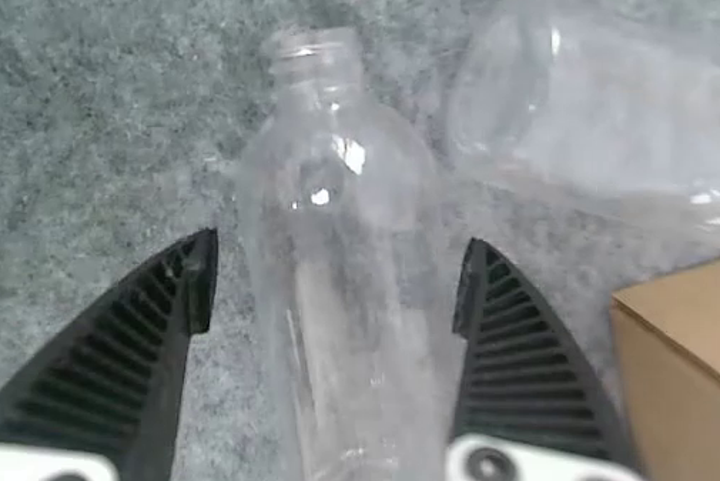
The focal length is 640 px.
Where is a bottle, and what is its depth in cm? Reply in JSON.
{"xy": [337, 338], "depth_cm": 15.8}
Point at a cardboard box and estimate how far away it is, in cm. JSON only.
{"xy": [672, 321], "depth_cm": 15.0}
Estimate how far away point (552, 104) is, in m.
0.156
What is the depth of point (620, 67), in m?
0.156
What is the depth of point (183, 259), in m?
0.118
